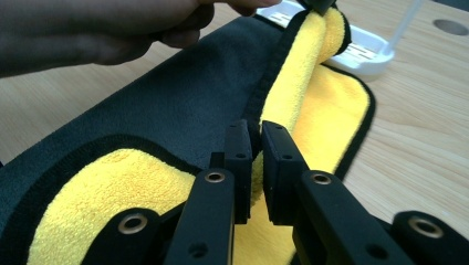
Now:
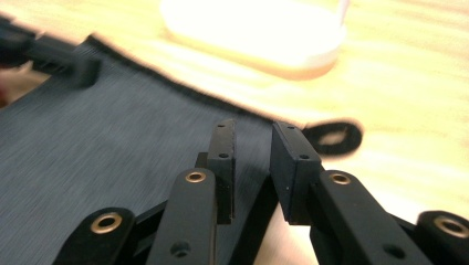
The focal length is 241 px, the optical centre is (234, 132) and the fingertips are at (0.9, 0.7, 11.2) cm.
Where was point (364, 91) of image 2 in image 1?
[400, 98]
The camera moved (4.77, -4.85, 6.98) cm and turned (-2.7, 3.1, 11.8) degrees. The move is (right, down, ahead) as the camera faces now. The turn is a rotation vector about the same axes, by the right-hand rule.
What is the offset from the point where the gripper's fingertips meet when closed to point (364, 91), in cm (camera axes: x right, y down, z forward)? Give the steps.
Match in image 1: (400, 98)
Lens distortion: small
Corrected for the turn = (400, 98) rotated by (2.7, -3.1, -11.8) degrees = (372, 56)
Disparity in y = 56 − 91 = -35 px
Pixels from centre = 56 − 132 = -76 px
Depth = (focal length × move down − pixels from centre × move ahead) ÷ disparity = (241 × (-4.85) − (-76) × 6.98) ÷ (-35) = (-1168.85 − (-530.48)) ÷ (-35) = -638.37 ÷ (-35) = 18.2 cm
Right of the camera ≈ 9.9 cm
Down from the camera ≈ -3.2 cm
Offset = (right, down, depth) − fingertips = (9.9, -3.2, 18.2) − (0.9, 0.7, 11.2) = (9.0, -3.9, 7.0) cm
Between the fingers? no
